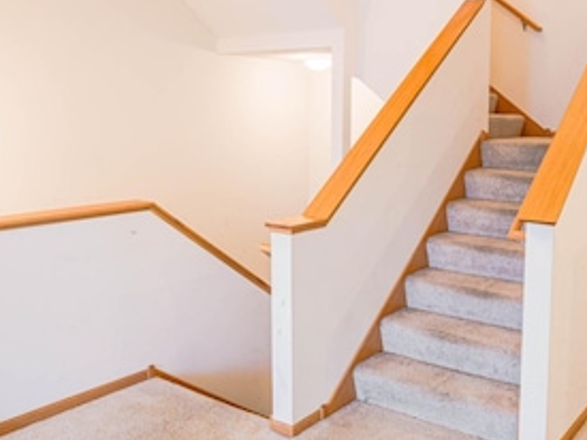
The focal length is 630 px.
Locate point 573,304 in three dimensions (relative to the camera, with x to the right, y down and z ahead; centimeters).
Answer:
(121, 37, 262)

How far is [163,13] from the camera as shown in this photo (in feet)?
16.7

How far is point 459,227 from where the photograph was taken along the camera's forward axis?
377 cm

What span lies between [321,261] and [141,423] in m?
1.13

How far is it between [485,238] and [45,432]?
2.42m

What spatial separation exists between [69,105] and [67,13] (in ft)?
2.08

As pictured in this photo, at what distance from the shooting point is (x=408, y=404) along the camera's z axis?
122 inches

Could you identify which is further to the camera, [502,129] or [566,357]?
[502,129]

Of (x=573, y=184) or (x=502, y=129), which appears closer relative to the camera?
(x=573, y=184)

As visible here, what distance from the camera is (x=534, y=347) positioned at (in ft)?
8.12

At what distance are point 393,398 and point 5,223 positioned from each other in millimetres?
1988

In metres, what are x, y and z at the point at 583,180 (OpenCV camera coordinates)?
(1.26, -0.17, 2.57)

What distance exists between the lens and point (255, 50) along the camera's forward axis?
525cm

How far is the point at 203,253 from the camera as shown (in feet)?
13.2

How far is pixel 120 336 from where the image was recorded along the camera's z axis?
362 centimetres

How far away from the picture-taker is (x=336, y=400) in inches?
126

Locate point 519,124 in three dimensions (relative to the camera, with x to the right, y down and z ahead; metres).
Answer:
(1.73, -0.72, 4.56)

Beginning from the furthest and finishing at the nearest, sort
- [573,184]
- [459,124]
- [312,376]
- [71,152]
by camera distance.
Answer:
[71,152] > [459,124] > [312,376] > [573,184]

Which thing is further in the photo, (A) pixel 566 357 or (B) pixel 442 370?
(B) pixel 442 370

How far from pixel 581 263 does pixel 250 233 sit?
383 cm

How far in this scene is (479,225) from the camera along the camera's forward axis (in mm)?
3666

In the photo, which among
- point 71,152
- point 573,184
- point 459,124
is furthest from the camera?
point 71,152

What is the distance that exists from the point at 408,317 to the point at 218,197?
9.07 ft
